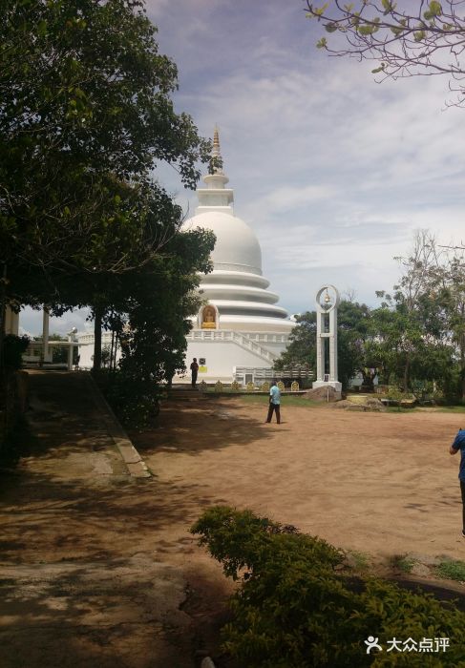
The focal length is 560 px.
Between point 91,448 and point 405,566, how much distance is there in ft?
25.2

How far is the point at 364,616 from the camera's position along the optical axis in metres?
3.04

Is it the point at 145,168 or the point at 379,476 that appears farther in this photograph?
the point at 145,168

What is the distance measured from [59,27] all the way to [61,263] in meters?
4.49

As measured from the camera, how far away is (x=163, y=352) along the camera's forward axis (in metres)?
17.2

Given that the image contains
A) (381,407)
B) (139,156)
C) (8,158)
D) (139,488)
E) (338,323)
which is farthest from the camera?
(338,323)

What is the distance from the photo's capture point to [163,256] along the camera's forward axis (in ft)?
44.7

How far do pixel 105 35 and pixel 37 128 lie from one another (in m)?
4.01

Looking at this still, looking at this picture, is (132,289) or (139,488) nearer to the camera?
(139,488)

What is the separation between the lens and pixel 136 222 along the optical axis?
11.9 metres

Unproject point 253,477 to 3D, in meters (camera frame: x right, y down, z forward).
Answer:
(0.39, 2.67, 10.40)

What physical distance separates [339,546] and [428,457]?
289 inches

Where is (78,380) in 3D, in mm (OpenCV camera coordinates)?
(-5418, 1632, 19734)

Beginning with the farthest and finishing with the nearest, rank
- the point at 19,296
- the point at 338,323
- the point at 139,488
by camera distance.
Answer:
1. the point at 338,323
2. the point at 19,296
3. the point at 139,488

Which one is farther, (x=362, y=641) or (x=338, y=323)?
(x=338, y=323)

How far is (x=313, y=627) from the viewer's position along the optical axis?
3078 millimetres

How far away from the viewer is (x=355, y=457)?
12766mm

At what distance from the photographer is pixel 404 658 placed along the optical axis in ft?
8.59

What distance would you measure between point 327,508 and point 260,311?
32.0 m

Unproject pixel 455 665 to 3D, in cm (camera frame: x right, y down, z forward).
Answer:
(103, 153, 258)

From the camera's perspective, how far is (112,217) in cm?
1048

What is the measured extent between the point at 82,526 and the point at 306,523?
2.83 meters

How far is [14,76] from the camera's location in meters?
8.78
